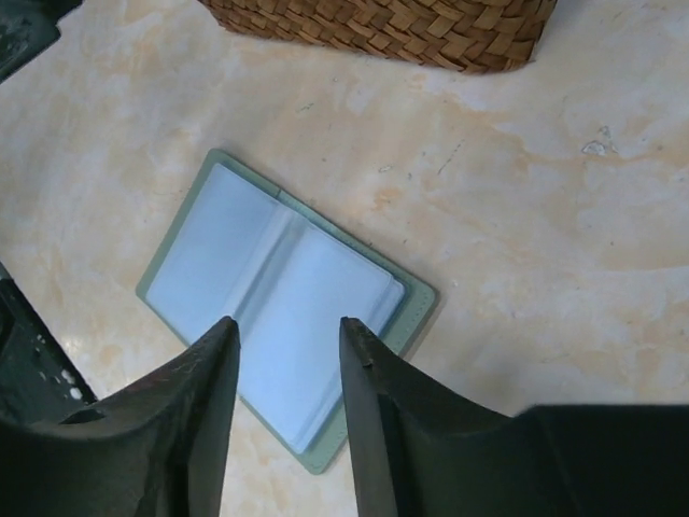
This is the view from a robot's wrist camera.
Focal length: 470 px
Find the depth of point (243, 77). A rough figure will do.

Around 11 in.

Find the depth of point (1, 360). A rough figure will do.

Around 14 in.

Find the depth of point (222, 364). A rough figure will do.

Around 4 in.

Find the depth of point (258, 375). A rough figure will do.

Around 9 in.

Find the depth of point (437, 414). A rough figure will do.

Around 3 in.

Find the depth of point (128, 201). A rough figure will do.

Around 12 in.

